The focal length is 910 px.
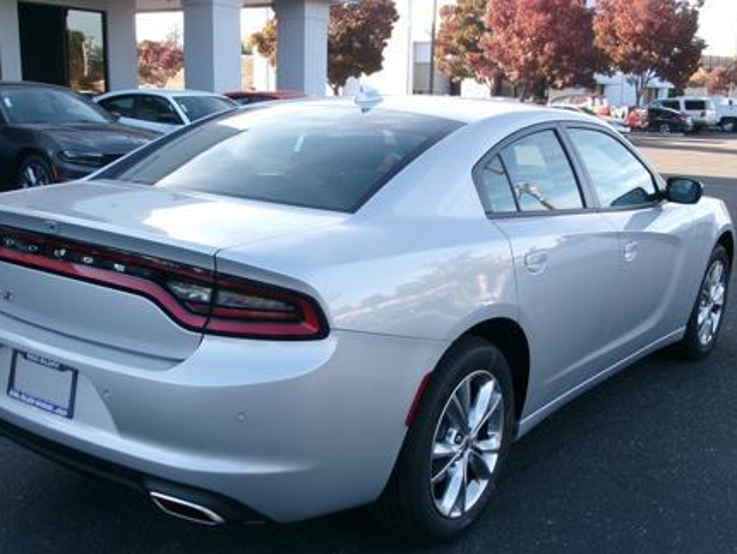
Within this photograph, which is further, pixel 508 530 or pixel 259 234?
pixel 508 530

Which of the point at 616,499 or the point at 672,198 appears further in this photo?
the point at 672,198

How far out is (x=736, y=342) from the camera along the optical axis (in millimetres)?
6062

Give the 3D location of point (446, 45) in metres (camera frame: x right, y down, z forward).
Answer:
(4.48, -13.29, 53.08)

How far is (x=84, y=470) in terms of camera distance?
108 inches

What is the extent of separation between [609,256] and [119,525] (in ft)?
7.64

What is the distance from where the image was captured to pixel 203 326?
2.56 m

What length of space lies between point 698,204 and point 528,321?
2.36 meters

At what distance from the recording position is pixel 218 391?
2.48m

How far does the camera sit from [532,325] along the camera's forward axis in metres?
3.45

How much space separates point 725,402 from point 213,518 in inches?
129

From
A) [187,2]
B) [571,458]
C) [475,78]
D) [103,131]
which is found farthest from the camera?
[475,78]

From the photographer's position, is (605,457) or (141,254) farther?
(605,457)

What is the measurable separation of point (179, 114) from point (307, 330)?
35.9 ft

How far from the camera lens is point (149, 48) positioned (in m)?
56.1

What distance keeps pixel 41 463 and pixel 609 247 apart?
2.58 m

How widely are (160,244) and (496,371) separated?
1330 millimetres

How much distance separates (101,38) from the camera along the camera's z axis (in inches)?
868

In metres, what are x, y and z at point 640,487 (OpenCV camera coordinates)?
(1.12, 0.87, 3.74)

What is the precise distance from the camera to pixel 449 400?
3061mm

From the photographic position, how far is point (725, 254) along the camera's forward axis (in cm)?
577

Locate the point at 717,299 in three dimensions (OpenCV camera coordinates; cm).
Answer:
(216, 14, 567)

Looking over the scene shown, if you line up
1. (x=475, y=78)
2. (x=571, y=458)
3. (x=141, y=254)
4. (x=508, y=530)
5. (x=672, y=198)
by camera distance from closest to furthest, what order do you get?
(x=141, y=254)
(x=508, y=530)
(x=571, y=458)
(x=672, y=198)
(x=475, y=78)
